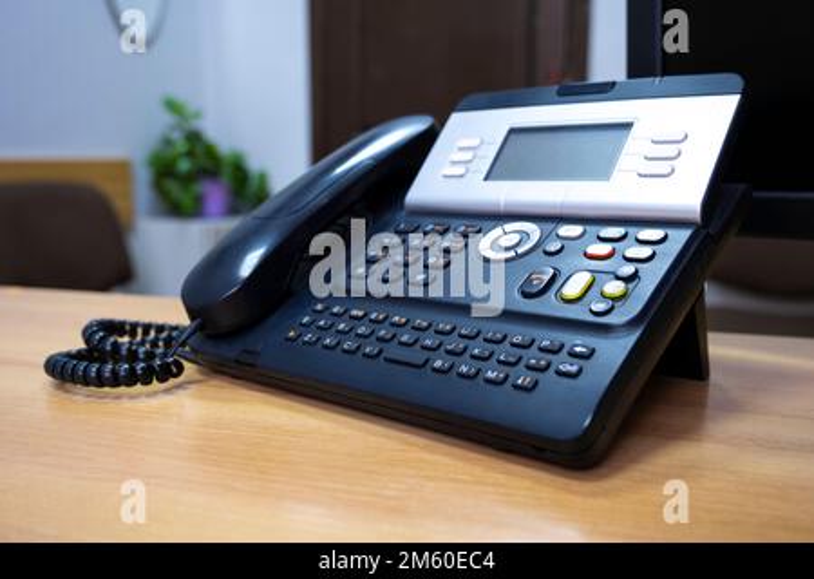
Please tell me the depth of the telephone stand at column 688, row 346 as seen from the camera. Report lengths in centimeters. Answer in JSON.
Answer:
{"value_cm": 52.0}
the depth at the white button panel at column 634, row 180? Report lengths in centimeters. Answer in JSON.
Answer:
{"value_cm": 49.8}
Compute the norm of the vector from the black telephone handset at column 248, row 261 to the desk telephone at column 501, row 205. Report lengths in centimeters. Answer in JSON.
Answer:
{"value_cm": 12.2}
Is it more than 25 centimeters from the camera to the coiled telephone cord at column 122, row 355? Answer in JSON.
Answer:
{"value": true}
